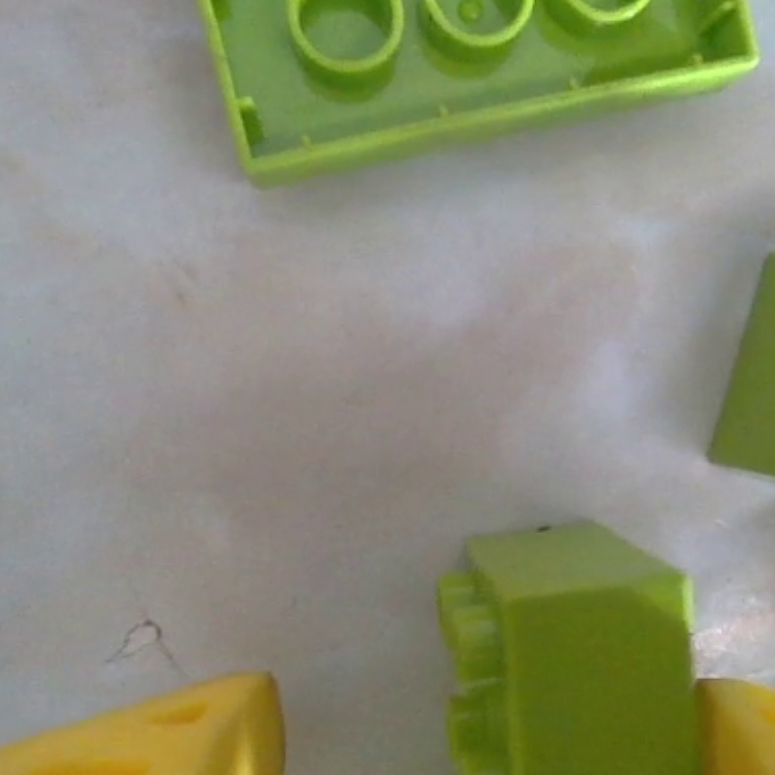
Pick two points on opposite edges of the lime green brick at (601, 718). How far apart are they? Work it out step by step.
Physical size ~ 2.8 cm
Endpoints: (449, 729), (699, 712)
Size in the image = sqrt((699 - 449)**2 + (729 - 712)**2) = 251 px
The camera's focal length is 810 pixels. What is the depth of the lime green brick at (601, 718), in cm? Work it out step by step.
Depth = focal length * physical size / size in the image = 810 * 2.8 / 251 = 9.0 cm
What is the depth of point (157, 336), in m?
0.102
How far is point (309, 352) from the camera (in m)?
0.105
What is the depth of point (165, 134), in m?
0.101
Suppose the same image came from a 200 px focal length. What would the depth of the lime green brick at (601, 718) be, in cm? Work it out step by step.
Depth = focal length * physical size / size in the image = 200 * 2.8 / 251 = 2.2 cm
